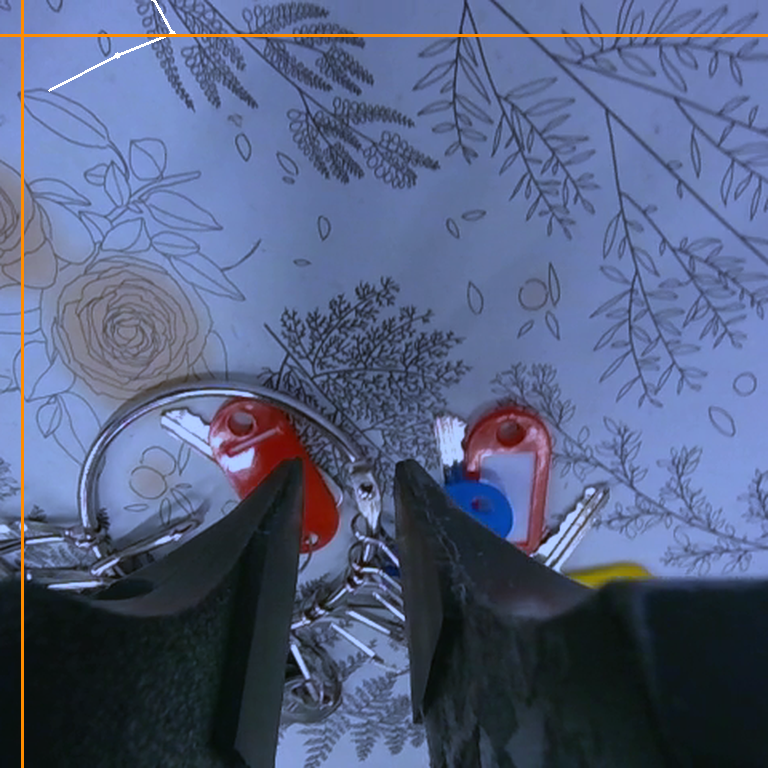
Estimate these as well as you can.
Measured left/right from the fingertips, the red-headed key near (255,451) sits 2.5 centimeters to the left.
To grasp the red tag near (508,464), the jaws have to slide right.
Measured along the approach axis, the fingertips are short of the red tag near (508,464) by 1.1 centimeters.
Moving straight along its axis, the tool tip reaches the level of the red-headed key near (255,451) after 1.2 centimeters.
